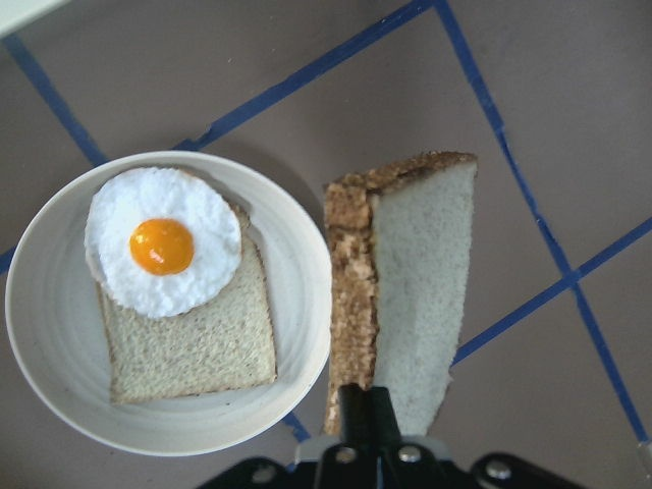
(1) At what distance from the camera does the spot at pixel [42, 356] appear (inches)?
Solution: 11.5 inches
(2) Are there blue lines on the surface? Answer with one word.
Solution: Yes
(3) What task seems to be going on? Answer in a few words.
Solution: Making an egg sandwich
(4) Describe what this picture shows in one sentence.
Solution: A gripper holds a slice of bread beside a white dish containing another slice topped with a fried egg, on a grey-brown surface marked with blue lines.
